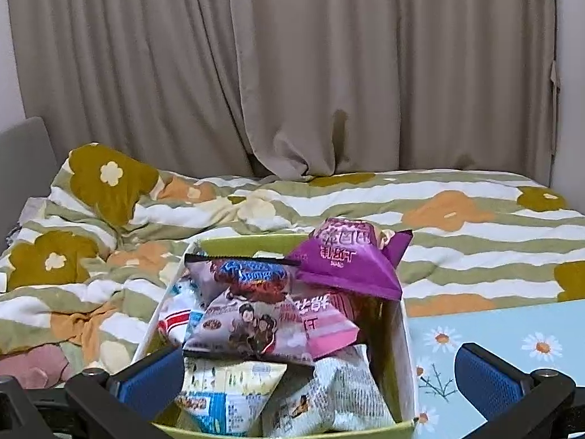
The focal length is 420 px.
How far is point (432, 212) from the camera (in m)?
1.225
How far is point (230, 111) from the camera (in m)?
1.481
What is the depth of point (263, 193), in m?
1.343
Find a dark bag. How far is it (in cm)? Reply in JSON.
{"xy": [245, 279], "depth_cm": 35.1}
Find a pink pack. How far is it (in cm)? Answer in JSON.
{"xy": [327, 327], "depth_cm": 38.1}
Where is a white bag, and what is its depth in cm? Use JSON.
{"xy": [344, 392], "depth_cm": 34.4}
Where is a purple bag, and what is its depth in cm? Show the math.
Position in the image: (350, 262)
Edges: (298, 245), (397, 265)
Apparent size = sqrt((397 - 298)**2 + (265 - 245)**2) = 101 px
Physical size ~ 10.4 cm
Distance from the camera = focal length * physical size / apparent size = 420 * 10.4 / 101 = 43.2 cm
